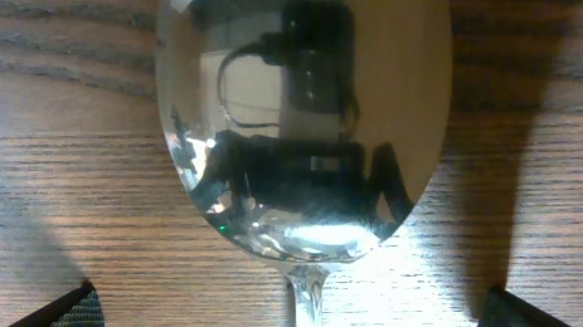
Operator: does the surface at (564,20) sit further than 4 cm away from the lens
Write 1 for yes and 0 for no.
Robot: 1
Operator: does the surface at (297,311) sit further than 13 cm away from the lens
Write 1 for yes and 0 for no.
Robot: 0
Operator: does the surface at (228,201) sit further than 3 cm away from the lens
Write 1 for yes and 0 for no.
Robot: 1
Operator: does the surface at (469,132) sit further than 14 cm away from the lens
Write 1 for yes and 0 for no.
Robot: 0
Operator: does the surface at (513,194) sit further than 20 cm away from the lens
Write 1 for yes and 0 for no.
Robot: 0
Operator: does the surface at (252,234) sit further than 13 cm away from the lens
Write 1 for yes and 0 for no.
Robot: 0
